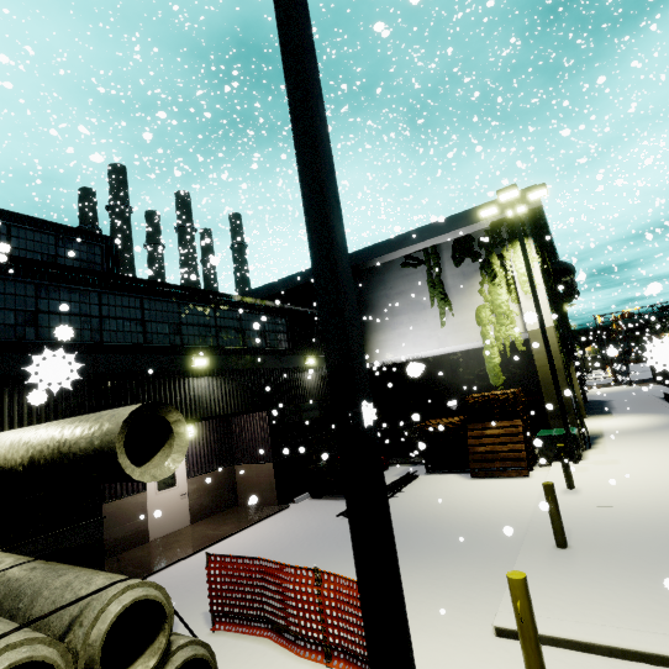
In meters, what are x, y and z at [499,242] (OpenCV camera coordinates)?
(7.16, -4.01, 16.97)

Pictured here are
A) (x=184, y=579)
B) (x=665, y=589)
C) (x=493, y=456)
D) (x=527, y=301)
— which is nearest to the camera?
(x=665, y=589)

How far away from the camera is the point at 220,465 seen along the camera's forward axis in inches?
593

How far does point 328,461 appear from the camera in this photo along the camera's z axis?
14.9 meters

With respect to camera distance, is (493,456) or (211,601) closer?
(211,601)

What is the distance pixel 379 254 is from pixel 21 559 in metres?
16.9

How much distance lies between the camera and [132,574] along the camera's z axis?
32.2 feet

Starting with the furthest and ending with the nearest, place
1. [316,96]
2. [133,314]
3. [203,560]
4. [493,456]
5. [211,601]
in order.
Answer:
1. [493,456]
2. [133,314]
3. [203,560]
4. [211,601]
5. [316,96]

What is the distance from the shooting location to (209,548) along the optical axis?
1109 centimetres

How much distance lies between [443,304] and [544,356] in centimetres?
487

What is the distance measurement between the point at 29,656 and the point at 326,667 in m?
3.60

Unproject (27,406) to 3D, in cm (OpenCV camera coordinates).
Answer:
(-673, 157, 877)

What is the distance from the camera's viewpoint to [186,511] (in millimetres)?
13598

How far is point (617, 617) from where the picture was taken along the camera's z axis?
529 cm

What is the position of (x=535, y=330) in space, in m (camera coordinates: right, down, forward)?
(8.22, -0.20, 16.08)

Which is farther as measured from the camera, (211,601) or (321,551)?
(321,551)

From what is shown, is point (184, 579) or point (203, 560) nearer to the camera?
point (184, 579)

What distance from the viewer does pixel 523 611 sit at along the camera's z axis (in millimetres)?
4333

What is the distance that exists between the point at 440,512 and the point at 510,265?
1107 centimetres

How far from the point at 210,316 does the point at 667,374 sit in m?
26.5

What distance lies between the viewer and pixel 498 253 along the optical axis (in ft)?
57.3

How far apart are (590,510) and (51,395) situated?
1273cm

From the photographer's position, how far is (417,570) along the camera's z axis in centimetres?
784
